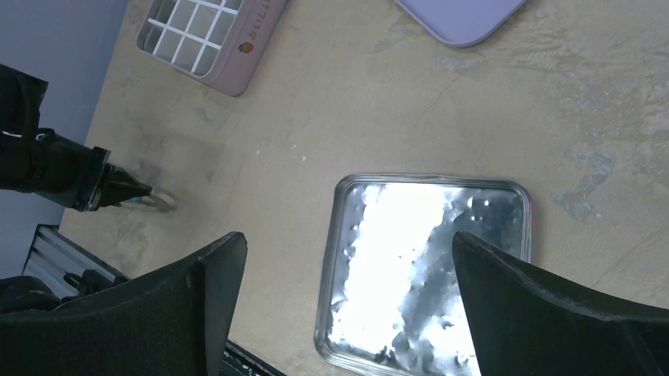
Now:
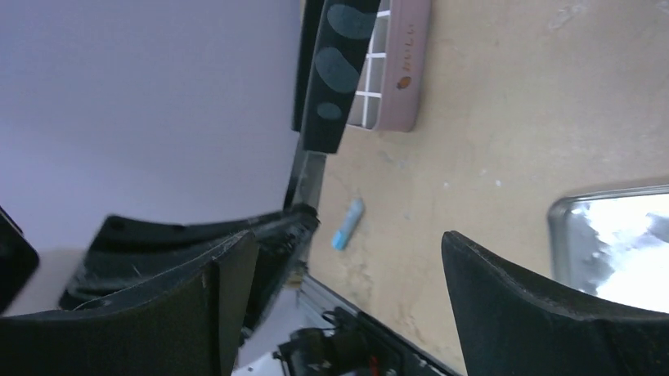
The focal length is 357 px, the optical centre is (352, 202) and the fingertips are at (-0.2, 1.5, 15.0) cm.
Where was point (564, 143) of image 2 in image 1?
[361, 136]
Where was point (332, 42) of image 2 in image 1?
out of view
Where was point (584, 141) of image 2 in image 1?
[374, 138]
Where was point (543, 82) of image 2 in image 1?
[358, 87]
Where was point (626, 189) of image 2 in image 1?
[392, 177]
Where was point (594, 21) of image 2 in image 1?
[401, 56]
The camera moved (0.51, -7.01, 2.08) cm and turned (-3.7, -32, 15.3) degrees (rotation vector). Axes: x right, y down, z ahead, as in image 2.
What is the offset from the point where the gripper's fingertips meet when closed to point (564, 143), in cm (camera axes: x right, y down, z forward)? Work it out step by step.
In image 1: (361, 136)
Lens distortion: small
Corrected for the turn = (361, 136) rotated by (3.7, 32, -15.3) degrees = (560, 67)
Parallax in y = 67 - 143 = -76 px
Pixels from centre = 67 - 202 = -135 px
Depth = (focal length · move down - pixels from centre · move ahead) / parallax = (357 · (-7.01) - (-135) · 2.08) / (-76) = (-2502.57 - (-280.8)) / (-76) = -2221.77 / (-76) = 29.2 cm
Right of the camera ≈ 17.6 cm
Down from the camera ≈ -4.9 cm
Offset = (right, down, depth) - fingertips = (17.6, -4.9, 29.2) - (-0.2, 1.5, 15.0) = (17.8, -6.4, 14.2) cm
Would closing now pinch that exact spot? no
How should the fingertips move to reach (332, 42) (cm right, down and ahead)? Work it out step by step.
In image 1: out of view, so can't triangulate
Depth by eye ≈ 15.2 cm
Right of the camera = (x - centre x) · depth / focal length = (332 - 352) · 15.2 / 357 = -0.9 cm
Down from the camera = (y - centre y) · depth / focal length = (42 - 202) · 15.2 / 357 = -6.8 cm
Offset = (right, down, depth) - fingertips = (-0.9, -6.8, 15.2) - (-0.2, 1.5, 15.0) = (-0.7, -8.3, 0.2) cm
Would closing now pinch that exact spot? no
